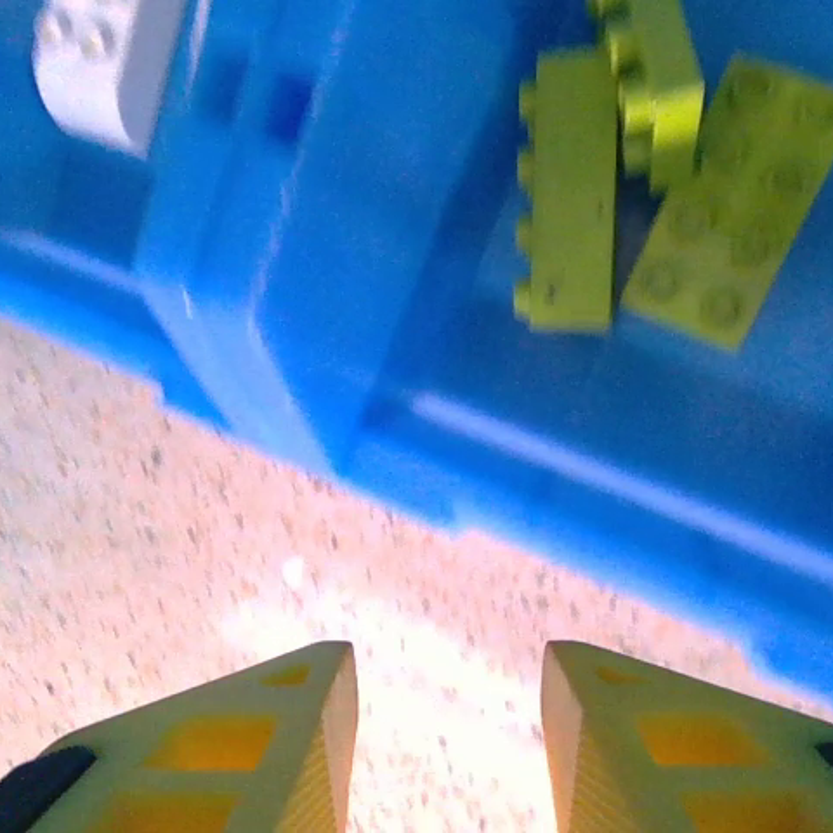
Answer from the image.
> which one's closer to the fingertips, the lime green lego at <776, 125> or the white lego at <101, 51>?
The lime green lego.
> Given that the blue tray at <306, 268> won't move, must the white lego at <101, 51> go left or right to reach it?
Right.
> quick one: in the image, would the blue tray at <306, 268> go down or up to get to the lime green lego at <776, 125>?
Up.
